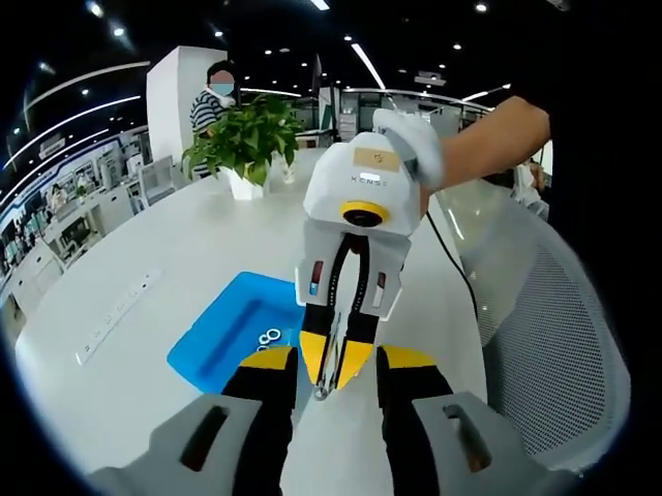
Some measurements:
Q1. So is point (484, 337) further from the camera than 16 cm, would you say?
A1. yes

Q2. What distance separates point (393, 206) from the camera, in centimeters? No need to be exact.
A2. About 11 cm from the camera.

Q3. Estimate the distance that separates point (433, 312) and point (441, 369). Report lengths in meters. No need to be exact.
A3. roughly 0.09 m

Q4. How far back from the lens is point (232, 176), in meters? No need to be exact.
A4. Somewhere near 0.64 m.

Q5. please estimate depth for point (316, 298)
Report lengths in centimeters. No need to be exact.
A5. The camera is 16 cm from point (316, 298).

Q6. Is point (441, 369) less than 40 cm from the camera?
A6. yes

